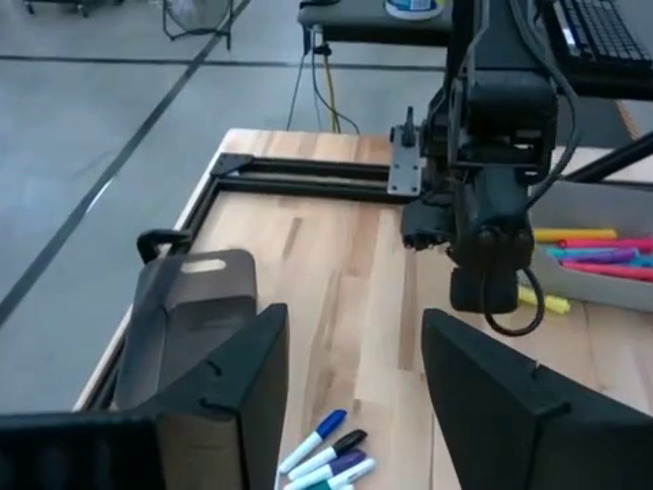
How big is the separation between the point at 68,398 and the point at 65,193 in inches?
43.47

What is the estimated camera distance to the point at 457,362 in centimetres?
8.4

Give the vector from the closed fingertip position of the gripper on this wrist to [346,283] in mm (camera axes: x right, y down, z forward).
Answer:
(18, 32, 488)

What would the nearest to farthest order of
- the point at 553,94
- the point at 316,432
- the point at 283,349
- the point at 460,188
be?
the point at 283,349
the point at 553,94
the point at 460,188
the point at 316,432

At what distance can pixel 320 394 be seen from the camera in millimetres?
494

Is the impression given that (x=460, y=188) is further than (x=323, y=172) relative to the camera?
No

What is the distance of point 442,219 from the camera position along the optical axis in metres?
0.459

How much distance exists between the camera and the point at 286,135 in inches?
32.76

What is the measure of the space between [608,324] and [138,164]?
2183 millimetres

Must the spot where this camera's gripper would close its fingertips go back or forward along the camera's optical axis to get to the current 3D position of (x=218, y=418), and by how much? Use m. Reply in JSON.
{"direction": "back", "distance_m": 0.053}

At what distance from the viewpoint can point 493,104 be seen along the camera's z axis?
33.2cm

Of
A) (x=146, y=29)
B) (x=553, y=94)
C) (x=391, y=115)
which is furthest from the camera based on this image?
(x=146, y=29)

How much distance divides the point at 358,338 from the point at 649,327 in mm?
349

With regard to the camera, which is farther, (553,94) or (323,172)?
(323,172)

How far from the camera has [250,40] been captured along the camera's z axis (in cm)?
309.4

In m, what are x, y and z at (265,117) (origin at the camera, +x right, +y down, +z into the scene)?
(-0.336, -0.704, 2.441)

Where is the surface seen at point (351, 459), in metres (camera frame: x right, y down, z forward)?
(0.025, 0.214, 0.436)

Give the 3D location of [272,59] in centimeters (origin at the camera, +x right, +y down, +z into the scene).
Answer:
(-35.4, -122.0, 289.3)

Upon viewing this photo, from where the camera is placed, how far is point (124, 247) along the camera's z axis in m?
1.835

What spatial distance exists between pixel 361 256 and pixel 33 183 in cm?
218.6

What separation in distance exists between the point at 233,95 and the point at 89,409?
2.397m

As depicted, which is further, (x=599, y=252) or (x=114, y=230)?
(x=114, y=230)

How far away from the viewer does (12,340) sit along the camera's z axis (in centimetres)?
155.5

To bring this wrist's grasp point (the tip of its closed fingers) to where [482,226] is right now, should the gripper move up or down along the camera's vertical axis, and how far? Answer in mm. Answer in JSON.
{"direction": "up", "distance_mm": 34}

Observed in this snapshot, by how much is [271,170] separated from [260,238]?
15.2 centimetres

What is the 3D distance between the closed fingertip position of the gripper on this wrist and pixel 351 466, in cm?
38.1

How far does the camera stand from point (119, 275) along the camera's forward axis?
173.2cm
